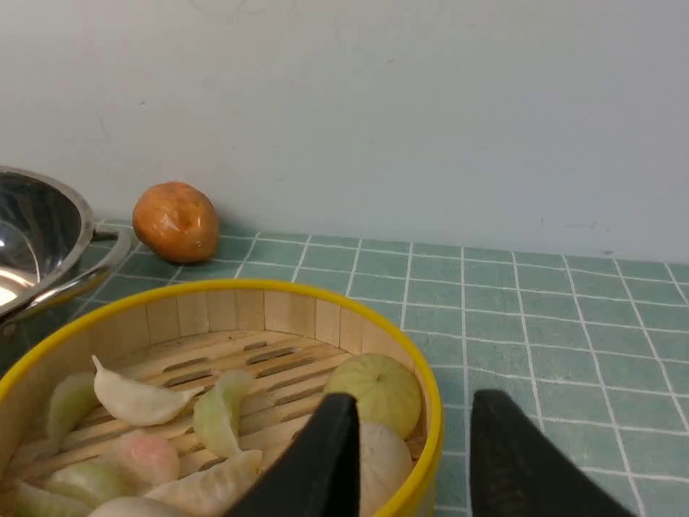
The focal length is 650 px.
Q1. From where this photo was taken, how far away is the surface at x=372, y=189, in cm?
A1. 58.6cm

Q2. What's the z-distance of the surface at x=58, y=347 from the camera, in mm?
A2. 373mm

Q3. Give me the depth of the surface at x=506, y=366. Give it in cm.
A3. 44.5cm

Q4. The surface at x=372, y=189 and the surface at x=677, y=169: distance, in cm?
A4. 26.2cm

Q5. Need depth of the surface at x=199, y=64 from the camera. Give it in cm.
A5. 55.1cm

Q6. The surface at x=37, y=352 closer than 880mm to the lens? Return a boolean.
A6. true

